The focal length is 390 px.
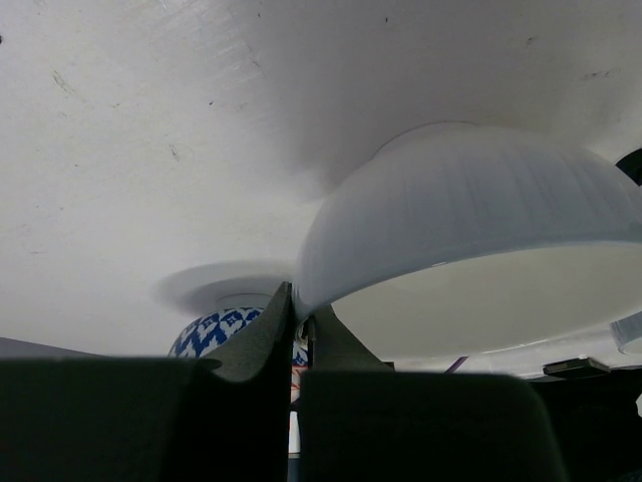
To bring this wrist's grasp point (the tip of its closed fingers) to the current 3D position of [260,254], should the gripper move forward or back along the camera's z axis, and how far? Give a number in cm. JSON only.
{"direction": "forward", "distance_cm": 7.2}

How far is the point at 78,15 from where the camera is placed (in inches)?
3.72

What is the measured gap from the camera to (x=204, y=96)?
119 millimetres

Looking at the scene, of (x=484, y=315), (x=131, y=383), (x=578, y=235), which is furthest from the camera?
(x=484, y=315)

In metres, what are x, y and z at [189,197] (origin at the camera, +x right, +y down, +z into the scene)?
(-0.055, -0.020, 0.166)

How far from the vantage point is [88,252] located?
0.205m

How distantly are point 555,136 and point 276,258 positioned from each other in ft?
0.484

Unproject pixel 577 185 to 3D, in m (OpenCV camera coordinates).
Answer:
(0.059, -0.013, 0.088)

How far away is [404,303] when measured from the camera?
0.184m

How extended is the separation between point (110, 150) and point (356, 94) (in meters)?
0.088

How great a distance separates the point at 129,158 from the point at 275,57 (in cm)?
6.9

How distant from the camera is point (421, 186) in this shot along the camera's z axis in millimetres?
97

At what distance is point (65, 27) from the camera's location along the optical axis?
0.097m

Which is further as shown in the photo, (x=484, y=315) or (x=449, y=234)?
(x=484, y=315)

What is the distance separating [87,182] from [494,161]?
145 millimetres

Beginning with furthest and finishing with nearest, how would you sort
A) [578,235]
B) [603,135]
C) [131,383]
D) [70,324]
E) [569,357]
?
[569,357]
[70,324]
[603,135]
[578,235]
[131,383]

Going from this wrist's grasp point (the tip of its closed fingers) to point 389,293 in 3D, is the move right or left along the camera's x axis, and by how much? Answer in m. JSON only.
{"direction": "right", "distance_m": 0.039}

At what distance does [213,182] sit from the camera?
158 mm

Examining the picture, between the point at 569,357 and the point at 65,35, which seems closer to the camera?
the point at 65,35

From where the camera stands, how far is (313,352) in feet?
0.278

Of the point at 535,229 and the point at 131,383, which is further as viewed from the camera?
the point at 535,229

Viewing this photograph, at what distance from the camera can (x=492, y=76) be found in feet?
0.390

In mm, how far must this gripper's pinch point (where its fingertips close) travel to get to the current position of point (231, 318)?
112

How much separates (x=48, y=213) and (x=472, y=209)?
174 millimetres

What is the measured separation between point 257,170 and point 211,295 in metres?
0.147

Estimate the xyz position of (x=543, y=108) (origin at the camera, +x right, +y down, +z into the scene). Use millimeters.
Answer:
(76, -46, 132)

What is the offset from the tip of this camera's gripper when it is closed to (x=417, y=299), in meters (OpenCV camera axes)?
(0.052, 0.009, 0.036)
